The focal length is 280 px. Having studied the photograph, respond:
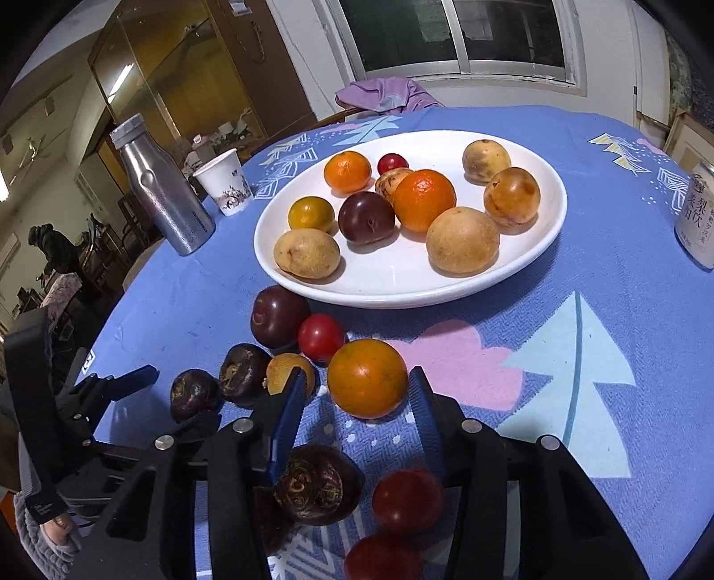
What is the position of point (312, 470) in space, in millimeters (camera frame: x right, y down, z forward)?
(-20, 71, 101)

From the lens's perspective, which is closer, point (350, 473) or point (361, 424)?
point (350, 473)

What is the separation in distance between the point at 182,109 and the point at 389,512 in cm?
197.6

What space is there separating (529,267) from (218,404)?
227 mm

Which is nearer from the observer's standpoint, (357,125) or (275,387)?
(275,387)

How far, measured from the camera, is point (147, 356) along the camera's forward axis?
8.56 inches

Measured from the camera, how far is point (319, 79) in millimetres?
1032

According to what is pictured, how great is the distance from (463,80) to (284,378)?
54.53 inches

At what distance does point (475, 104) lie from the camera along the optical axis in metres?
0.914

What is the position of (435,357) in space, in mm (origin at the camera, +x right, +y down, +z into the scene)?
(41, 29, 141)

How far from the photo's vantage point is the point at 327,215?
0.208 meters

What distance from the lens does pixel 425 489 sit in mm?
83

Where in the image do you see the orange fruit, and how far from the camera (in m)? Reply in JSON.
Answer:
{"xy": [367, 378], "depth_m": 0.111}

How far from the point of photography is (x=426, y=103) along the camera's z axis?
726mm

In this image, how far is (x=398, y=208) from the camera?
0.580ft

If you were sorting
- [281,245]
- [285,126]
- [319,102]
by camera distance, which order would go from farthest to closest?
[319,102] > [285,126] > [281,245]

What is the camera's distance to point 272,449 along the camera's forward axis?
0.069 meters

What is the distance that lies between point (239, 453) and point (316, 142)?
1.728ft
